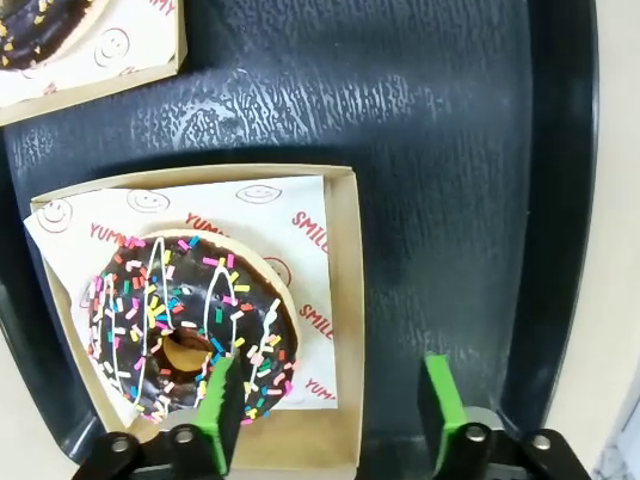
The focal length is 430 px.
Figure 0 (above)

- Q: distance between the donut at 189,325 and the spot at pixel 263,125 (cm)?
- Roughly 8.3 cm.
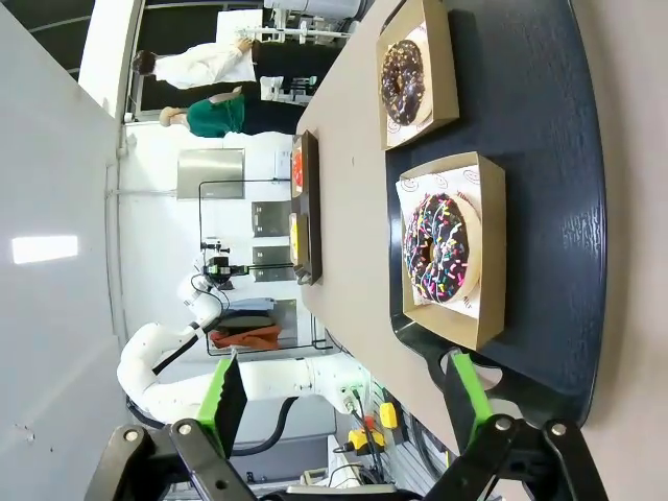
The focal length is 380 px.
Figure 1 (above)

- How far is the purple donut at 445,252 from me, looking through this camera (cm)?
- Roughly 28.9 cm.
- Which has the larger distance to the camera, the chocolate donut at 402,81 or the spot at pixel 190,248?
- The spot at pixel 190,248.
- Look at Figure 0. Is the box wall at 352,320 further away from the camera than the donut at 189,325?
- Yes.
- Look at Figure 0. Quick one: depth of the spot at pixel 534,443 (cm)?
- Roughly 8.7 cm.
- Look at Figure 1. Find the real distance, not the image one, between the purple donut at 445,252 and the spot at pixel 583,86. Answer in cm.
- Roughly 16.2 cm.
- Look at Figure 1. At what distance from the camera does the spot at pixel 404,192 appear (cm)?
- Roughly 36.1 cm.
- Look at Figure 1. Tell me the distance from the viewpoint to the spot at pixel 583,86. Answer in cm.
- Roughly 18.0 cm.
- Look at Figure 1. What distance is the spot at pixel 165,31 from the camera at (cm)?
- Roughly 334.3 cm.
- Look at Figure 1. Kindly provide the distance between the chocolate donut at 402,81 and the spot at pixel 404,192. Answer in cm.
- Roughly 11.3 cm.
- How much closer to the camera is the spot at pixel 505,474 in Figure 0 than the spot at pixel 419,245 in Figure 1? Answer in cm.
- 24.6 cm.
